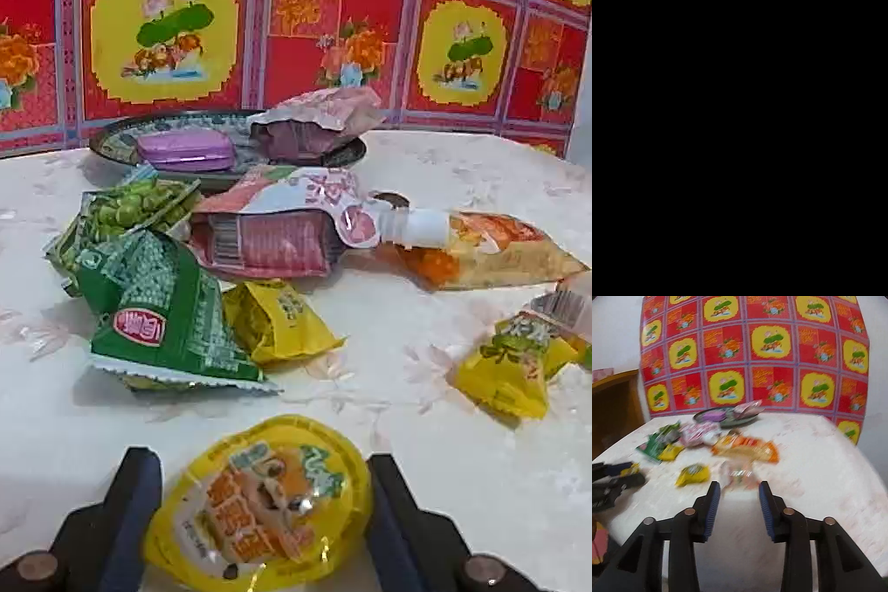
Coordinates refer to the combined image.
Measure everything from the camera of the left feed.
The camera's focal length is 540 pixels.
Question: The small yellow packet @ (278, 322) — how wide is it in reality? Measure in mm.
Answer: 33 mm.

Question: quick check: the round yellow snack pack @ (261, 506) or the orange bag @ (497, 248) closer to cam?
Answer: The round yellow snack pack.

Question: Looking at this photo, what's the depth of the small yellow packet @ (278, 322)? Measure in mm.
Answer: 162 mm.

